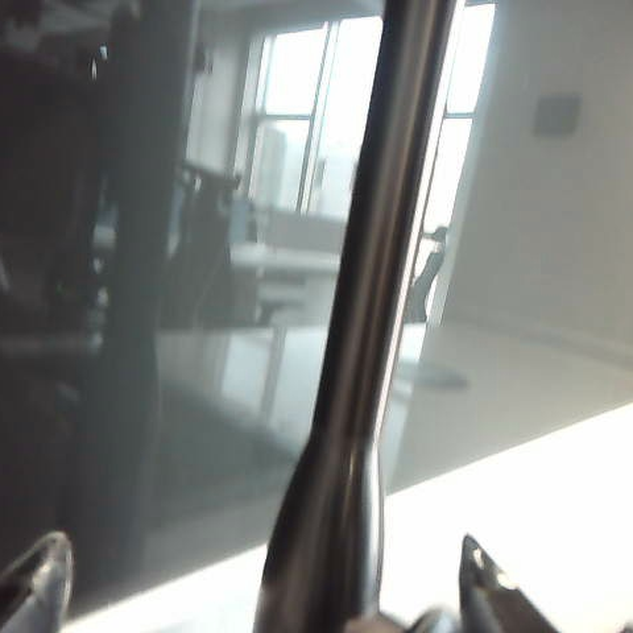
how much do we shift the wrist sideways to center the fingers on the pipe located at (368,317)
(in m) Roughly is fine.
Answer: 0.02 m right.
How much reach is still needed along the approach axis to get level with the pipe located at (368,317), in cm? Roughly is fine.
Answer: Approx. 10 cm.
